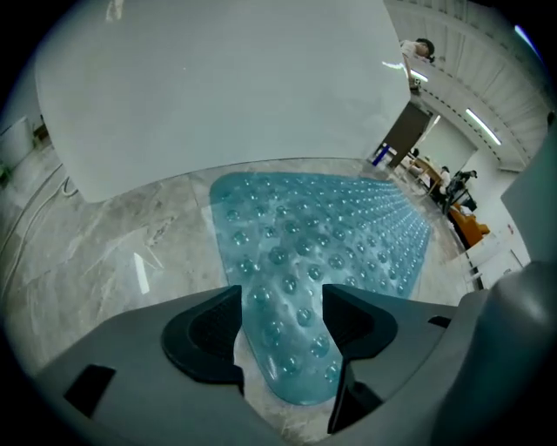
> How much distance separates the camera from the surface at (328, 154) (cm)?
48.0 cm
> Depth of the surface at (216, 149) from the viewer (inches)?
8.8 in
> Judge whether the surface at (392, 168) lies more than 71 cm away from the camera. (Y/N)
Y
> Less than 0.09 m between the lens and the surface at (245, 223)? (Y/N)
N
